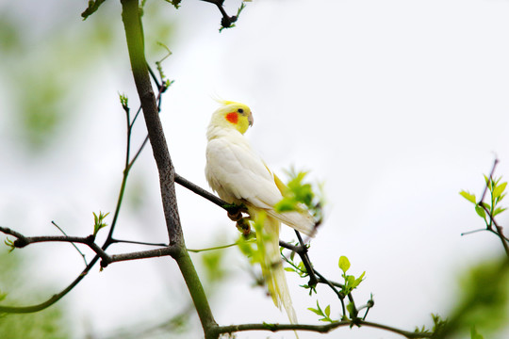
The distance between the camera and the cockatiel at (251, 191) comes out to 88 centimeters.
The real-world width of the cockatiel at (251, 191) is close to 7 centimeters.
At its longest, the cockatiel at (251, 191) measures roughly 30 centimeters.
